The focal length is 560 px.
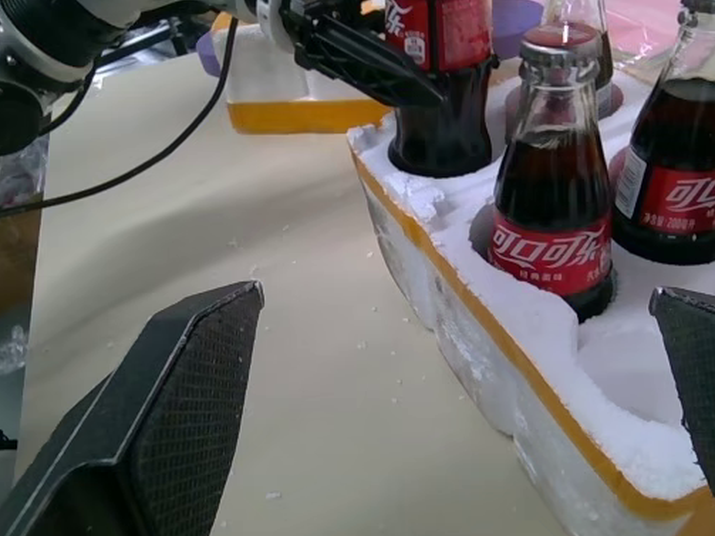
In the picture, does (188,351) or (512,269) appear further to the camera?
(512,269)

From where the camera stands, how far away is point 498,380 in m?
0.242

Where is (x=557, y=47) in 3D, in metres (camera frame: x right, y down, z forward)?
(0.069, -0.076, 0.190)

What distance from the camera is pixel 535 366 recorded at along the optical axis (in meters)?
0.195

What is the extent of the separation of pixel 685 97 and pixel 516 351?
12.6cm

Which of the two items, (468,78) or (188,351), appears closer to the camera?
(188,351)

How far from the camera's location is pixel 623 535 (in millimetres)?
188

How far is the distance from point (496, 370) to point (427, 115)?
0.414ft

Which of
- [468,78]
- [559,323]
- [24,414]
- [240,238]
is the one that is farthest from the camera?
[240,238]

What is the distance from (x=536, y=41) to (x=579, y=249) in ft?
0.271

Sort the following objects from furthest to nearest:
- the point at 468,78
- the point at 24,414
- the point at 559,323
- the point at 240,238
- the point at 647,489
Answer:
the point at 240,238 > the point at 24,414 > the point at 468,78 > the point at 559,323 > the point at 647,489

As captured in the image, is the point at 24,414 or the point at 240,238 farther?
the point at 240,238

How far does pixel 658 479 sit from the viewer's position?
0.163 m

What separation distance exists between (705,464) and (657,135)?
7.38 inches

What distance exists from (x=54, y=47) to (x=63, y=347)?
0.652 feet

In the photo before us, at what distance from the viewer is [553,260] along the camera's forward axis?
8.94 inches

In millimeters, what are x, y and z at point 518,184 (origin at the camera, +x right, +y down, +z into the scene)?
(64, -33, 220)

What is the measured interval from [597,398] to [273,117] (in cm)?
43.5

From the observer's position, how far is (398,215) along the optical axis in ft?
0.916

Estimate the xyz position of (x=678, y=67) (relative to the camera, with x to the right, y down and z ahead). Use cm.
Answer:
(13.0, -8.1, 22.1)

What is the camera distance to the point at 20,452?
338mm

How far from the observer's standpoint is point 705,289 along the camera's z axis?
240 millimetres

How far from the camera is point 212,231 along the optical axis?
457 millimetres
